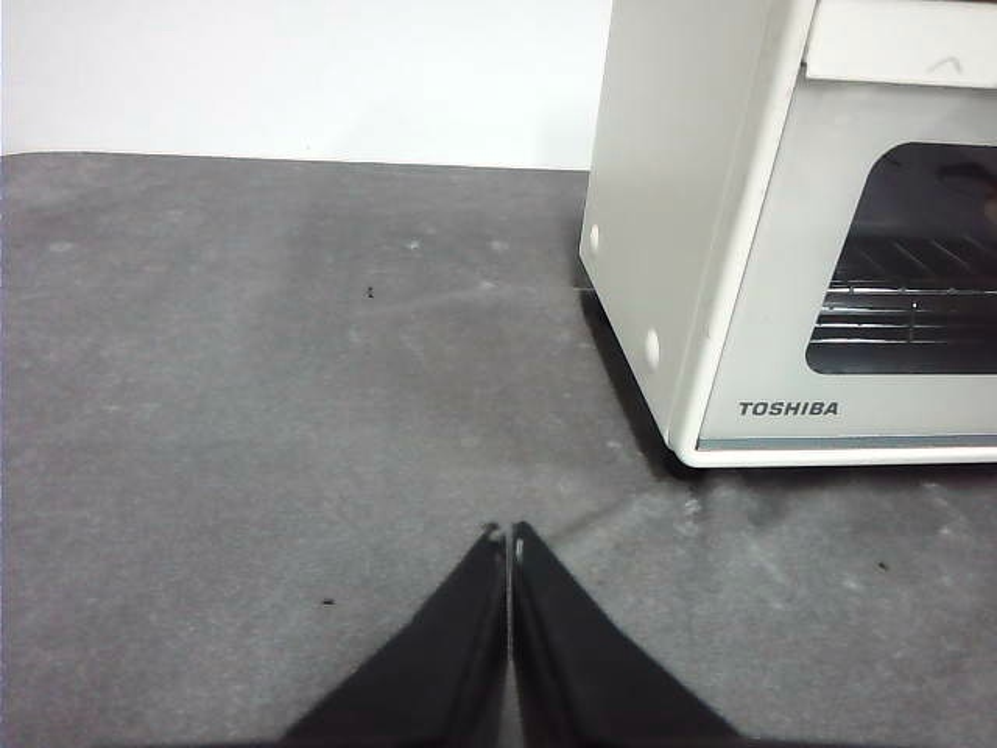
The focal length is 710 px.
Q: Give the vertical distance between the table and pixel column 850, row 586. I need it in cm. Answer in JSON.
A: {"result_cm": 0.0}
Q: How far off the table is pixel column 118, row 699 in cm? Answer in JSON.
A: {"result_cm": 0.0}
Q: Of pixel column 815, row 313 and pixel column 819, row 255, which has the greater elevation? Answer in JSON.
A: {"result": "pixel column 819, row 255"}
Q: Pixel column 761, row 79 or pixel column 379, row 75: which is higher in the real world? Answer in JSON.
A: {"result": "pixel column 761, row 79"}
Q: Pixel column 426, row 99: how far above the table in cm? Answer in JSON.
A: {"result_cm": 6.1}
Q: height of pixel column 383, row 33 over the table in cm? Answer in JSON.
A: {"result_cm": 11.2}
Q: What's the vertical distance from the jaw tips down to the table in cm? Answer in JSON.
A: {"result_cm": 11.7}
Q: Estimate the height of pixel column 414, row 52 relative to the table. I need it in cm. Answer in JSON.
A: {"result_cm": 9.9}
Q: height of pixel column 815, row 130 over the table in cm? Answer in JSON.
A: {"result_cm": 15.9}
